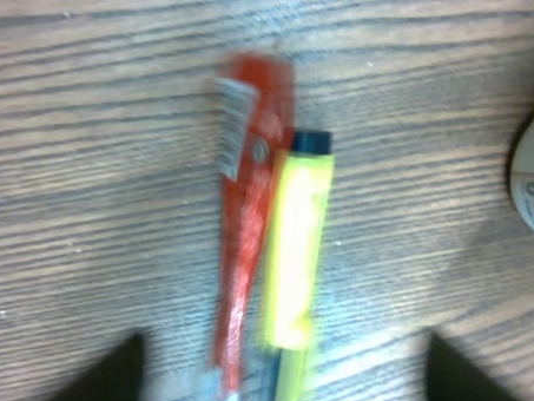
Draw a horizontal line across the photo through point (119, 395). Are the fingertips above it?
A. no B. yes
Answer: B.
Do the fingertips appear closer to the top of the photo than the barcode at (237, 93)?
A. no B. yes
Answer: A.
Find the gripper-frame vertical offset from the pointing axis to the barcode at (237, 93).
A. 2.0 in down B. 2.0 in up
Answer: B.
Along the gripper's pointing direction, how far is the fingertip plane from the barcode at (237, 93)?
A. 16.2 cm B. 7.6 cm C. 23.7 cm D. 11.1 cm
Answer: B.
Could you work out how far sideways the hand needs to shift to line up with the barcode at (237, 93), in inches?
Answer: 0.6 in left
